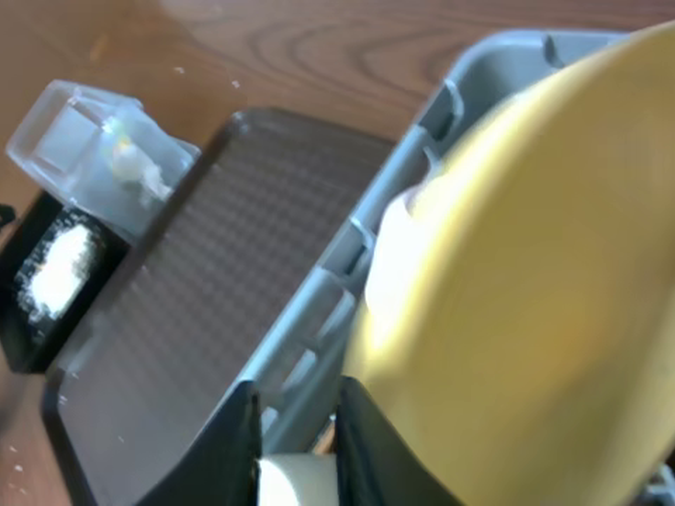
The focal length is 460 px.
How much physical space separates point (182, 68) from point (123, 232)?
30.6cm

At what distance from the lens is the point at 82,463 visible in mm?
409

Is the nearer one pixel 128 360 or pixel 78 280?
pixel 128 360

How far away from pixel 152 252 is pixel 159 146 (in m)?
0.118

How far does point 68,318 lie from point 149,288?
103mm

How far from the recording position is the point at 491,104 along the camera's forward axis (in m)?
0.281

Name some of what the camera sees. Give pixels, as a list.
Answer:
- plate (560, 241)

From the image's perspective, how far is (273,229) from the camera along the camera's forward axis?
41.5 cm

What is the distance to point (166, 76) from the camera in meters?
0.682

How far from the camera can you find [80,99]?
64.9 cm

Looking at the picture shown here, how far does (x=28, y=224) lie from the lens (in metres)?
0.643

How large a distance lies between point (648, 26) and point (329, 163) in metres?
0.244

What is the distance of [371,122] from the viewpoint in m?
0.415

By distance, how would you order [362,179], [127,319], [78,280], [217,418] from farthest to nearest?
[78,280], [127,319], [362,179], [217,418]

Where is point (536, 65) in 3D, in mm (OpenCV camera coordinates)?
(106, -101, 256)

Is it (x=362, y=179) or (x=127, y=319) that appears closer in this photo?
(x=362, y=179)

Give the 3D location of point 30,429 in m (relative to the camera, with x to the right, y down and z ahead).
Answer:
(-0.345, 0.199, 0.475)

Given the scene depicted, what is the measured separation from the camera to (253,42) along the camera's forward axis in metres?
0.588
